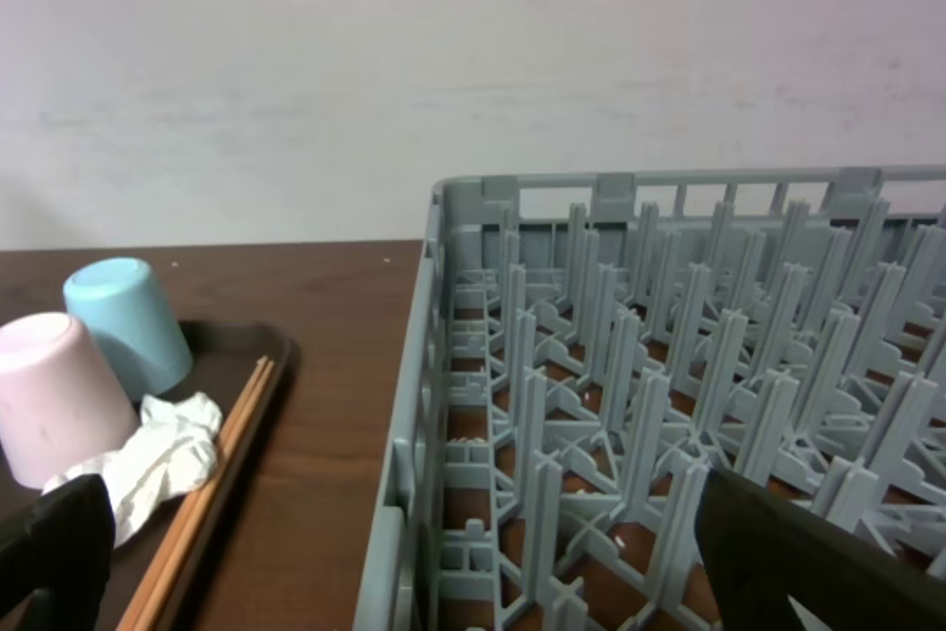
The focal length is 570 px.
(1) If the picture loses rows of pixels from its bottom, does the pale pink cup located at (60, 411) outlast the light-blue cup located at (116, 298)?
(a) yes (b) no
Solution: (b) no
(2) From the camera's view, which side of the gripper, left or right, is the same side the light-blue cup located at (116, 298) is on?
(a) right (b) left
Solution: (b) left
